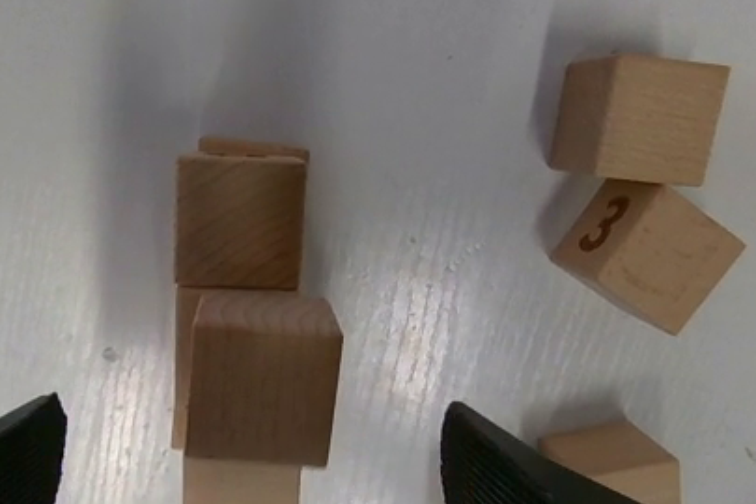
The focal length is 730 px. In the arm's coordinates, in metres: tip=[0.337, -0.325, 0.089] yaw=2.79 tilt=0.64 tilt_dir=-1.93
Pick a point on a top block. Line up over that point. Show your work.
Top block: pixel (264, 378)
Spot straight below the gripper: (248, 412)
Error right in the picture ~ 0.004 m
Error up in the picture ~ 0.008 m
Picture right, in the arm's axes = (cos(yaw), sin(yaw)) = (cos(2.79), sin(2.79)) = (-0.939, 0.344)
Picture up, in the arm's axes = (-sin(yaw), cos(yaw)) = (-0.344, -0.939)
Move = error right * picture right + error up * picture up = 0.004 * (-0.939, 0.344) + 0.008 * (-0.344, -0.939) = (-0.007, -0.006) m
Target = tip + move = (0.337, -0.325) + (-0.007, -0.006) = (0.330, -0.331) m
Distance to move = sqrt((-0.007)**2 + (-0.006)**2) = 0.009 m
Lined up already (within 0.02 m)? 0.009 < 0.02, so yes
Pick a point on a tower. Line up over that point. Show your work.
Tower: pixel (252, 338)
Spot straight below the gripper: (248, 412)
Error right in the picture ~ 0.002 m
Error up in the picture ~ 0.016 m
Picture right, in the arm's axes = (cos(yaw), sin(yaw)) = (cos(2.79), sin(2.79)) = (-0.939, 0.344)
Picture up, in the arm's axes = (-sin(yaw), cos(yaw)) = (-0.344, -0.939)
Move = error right * picture right + error up * picture up = 0.002 * (-0.939, 0.344) + 0.016 * (-0.344, -0.939) = (-0.007, -0.014) m
Target = tip + move = (0.337, -0.325) + (-0.007, -0.014) = (0.330, -0.339) m
Distance to move = sqrt((-0.007)**2 + (-0.014)**2) = 0.016 m
Lined up already (within 0.02 m)? 0.016 < 0.02, so yes
